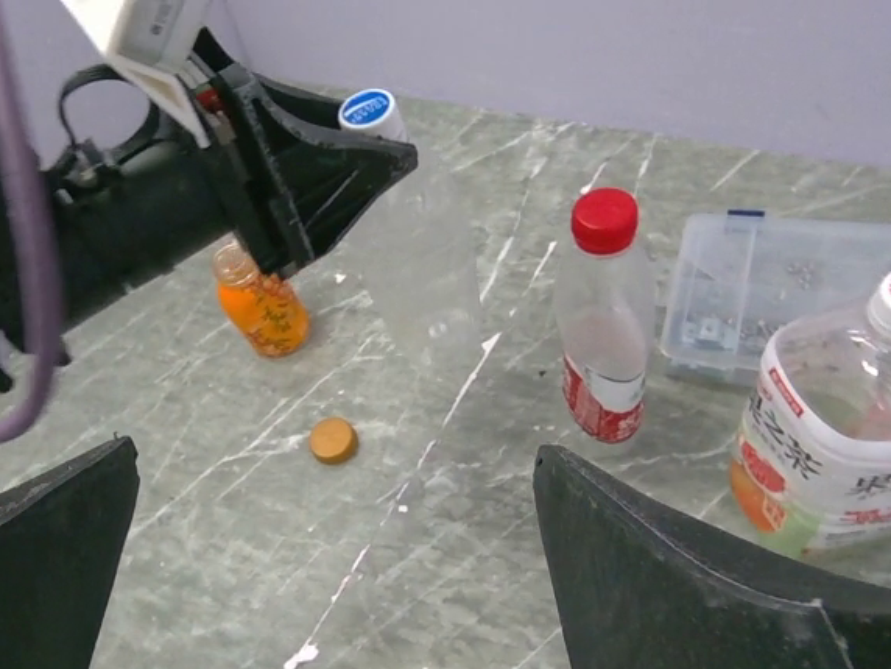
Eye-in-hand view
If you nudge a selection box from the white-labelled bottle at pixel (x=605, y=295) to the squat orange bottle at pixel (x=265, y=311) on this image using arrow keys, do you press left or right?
left
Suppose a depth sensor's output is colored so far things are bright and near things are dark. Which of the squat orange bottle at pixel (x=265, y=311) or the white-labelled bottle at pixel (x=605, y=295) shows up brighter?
the squat orange bottle
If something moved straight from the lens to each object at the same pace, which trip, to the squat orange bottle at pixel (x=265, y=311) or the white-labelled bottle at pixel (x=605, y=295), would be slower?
the squat orange bottle
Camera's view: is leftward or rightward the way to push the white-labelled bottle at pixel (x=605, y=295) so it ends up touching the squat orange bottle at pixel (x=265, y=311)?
leftward
